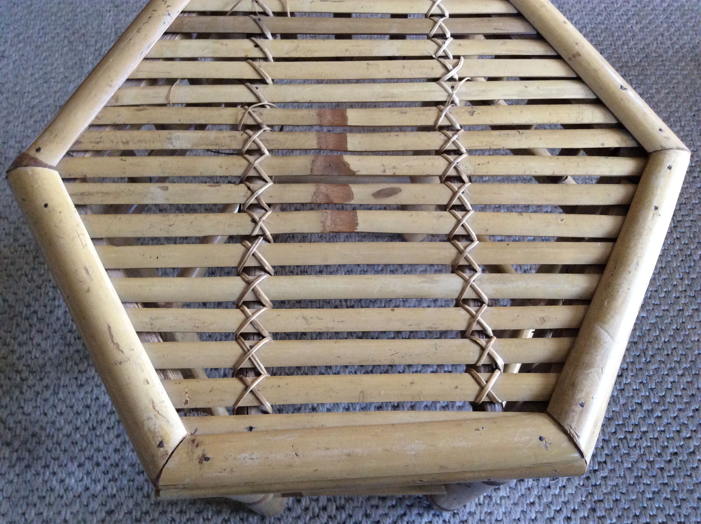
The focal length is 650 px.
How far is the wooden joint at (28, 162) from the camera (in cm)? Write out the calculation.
Edges: (6, 171), (54, 166)
Real size ≈ 4.1 cm
Size in the image = √((54 - 6)² + (171 - 166)²) = 48 px
Distance from the camera = focal length · real size / size in the image = 650 · 4.1 / 48 = 55.5 cm
